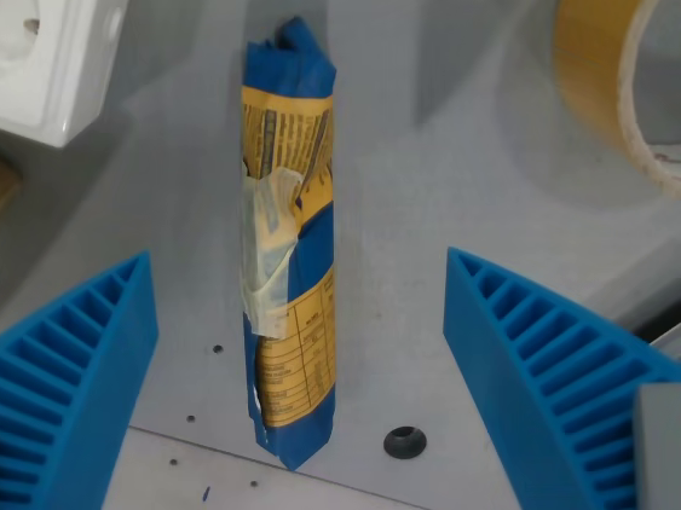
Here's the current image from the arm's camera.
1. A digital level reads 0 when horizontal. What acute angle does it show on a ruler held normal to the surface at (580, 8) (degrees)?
about 3°
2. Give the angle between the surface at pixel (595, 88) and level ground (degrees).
about 90°
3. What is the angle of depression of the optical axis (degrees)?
about 64°
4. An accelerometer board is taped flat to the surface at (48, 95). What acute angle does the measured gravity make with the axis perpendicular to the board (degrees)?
about 10°
